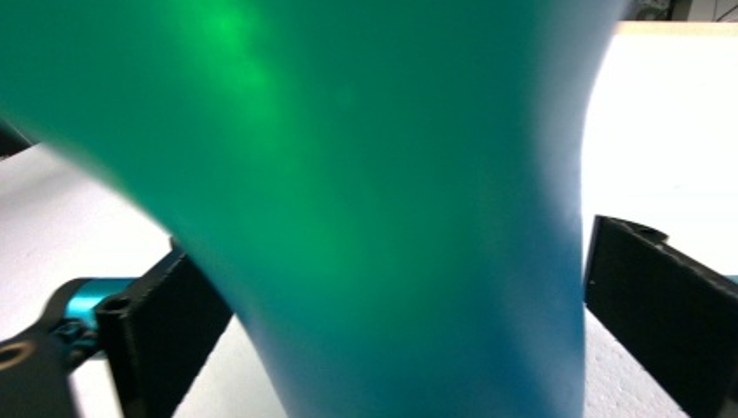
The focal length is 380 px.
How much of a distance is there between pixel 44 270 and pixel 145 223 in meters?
0.07

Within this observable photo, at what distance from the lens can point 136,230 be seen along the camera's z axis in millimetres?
260

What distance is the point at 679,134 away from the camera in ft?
0.67

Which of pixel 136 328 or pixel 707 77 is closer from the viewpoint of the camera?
pixel 136 328

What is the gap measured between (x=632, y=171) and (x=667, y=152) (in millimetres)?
24

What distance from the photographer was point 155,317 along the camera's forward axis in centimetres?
6.7

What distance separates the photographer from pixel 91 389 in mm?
169

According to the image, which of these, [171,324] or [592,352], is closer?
[171,324]

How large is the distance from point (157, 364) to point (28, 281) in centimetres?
25.8

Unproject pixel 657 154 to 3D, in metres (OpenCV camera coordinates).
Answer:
(0.152, -0.029, 0.198)

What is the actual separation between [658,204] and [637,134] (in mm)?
60

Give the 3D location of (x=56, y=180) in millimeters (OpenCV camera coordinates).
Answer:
(-301, -27, 363)

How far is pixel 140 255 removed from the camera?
23.7 cm

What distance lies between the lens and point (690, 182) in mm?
179

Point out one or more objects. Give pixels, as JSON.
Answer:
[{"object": "bottle", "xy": [348, 175]}]

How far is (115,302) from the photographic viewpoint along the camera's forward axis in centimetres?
6.3

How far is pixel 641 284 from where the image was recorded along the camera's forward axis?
0.08 m

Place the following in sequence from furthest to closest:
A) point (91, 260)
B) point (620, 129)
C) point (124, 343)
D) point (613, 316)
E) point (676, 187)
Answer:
point (91, 260), point (620, 129), point (676, 187), point (613, 316), point (124, 343)
